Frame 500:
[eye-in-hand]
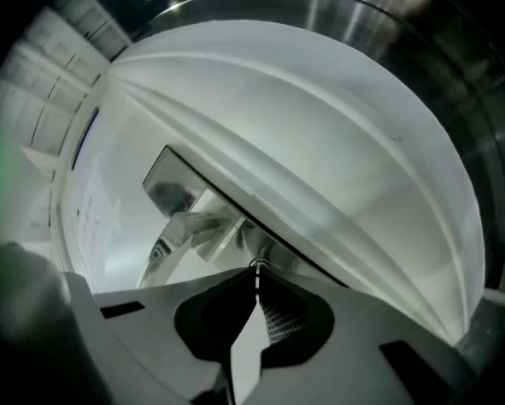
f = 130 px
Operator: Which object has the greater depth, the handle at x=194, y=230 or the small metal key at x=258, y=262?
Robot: The small metal key
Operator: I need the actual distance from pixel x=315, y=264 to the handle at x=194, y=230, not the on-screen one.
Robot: 11.8 cm
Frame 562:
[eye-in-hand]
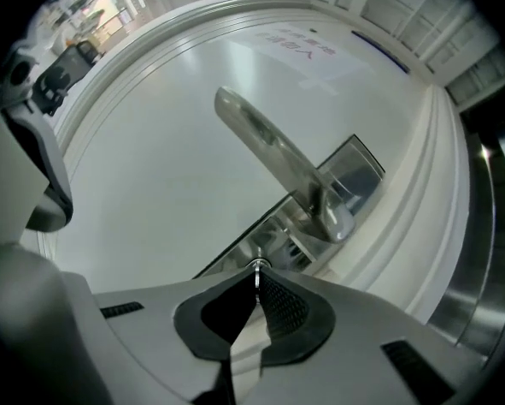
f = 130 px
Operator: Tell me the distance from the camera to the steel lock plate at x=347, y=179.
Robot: 12.6 cm
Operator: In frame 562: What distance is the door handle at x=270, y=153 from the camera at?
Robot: 7.5 cm
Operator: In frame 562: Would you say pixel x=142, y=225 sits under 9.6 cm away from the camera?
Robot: No
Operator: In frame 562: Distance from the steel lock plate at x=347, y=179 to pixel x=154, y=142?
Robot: 26.1 cm
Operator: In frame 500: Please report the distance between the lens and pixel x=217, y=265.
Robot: 13.1 cm
